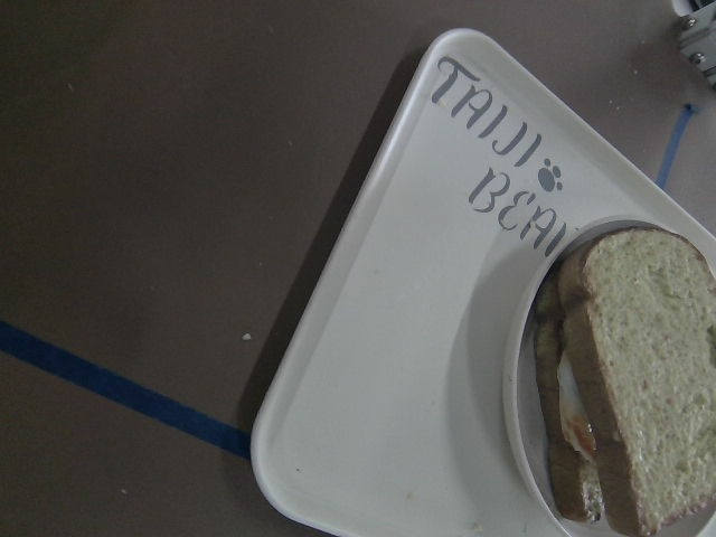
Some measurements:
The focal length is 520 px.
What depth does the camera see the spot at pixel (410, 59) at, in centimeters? 29 centimeters
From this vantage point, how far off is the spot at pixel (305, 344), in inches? 10 inches
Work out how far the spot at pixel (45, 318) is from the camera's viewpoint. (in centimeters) 21 centimeters
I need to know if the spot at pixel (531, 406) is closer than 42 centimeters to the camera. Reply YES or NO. YES
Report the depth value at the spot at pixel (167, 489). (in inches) 9 inches
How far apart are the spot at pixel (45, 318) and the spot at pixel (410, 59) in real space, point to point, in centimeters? 22 centimeters
